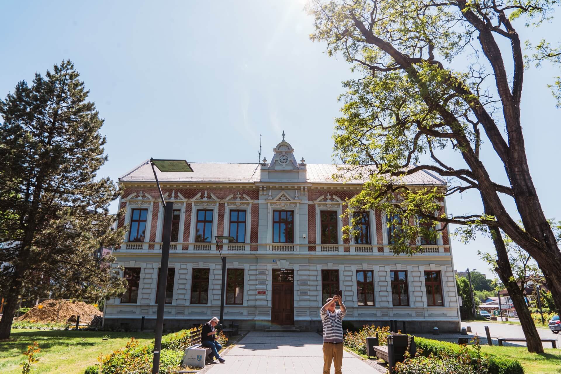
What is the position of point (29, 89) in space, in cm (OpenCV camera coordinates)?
(-1322, -514, 1741)

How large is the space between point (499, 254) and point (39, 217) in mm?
21461

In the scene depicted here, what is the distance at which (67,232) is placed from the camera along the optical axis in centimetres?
1631

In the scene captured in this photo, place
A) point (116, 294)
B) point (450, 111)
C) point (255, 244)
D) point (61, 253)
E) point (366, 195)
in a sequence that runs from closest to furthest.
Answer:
point (450, 111) < point (366, 195) < point (61, 253) < point (116, 294) < point (255, 244)

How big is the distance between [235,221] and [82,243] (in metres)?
9.86

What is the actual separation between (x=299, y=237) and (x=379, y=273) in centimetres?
597

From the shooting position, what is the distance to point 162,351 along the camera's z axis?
10273mm

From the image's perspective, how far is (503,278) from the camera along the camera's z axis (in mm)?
13797

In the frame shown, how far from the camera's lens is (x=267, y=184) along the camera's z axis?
78.4ft

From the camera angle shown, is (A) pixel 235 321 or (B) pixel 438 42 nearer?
(B) pixel 438 42

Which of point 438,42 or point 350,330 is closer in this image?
point 438,42

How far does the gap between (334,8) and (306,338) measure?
15625 millimetres

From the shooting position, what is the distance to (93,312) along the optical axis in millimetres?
30938

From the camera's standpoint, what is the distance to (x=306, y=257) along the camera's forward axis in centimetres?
2270

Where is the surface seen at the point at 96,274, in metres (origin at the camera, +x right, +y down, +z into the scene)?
(-9.82, 4.68, 17.70)

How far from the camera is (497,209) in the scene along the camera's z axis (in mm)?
8789

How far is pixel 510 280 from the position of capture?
516 inches

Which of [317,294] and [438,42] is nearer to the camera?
[438,42]

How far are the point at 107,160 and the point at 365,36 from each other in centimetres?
1586

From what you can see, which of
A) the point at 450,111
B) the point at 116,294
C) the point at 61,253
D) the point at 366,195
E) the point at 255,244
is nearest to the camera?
the point at 450,111

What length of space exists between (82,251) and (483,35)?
63.4ft

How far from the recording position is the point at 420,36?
11062 millimetres

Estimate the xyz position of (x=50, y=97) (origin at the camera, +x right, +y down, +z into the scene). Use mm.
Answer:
(-12284, -4766, 17672)
